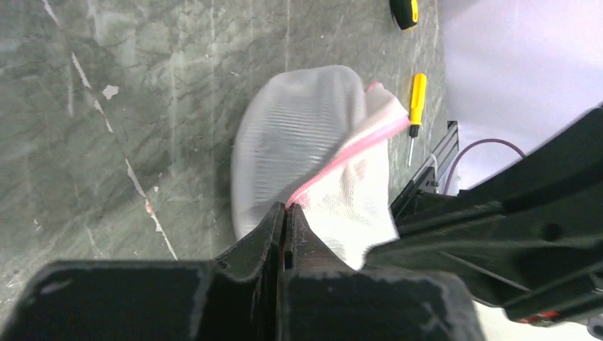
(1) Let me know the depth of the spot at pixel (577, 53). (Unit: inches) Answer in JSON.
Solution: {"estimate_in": 20.2}
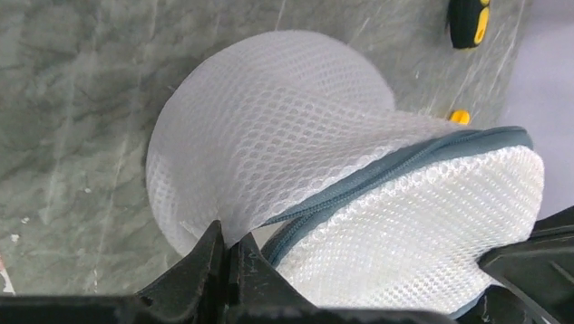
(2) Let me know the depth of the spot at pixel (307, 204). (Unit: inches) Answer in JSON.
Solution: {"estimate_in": 4.8}
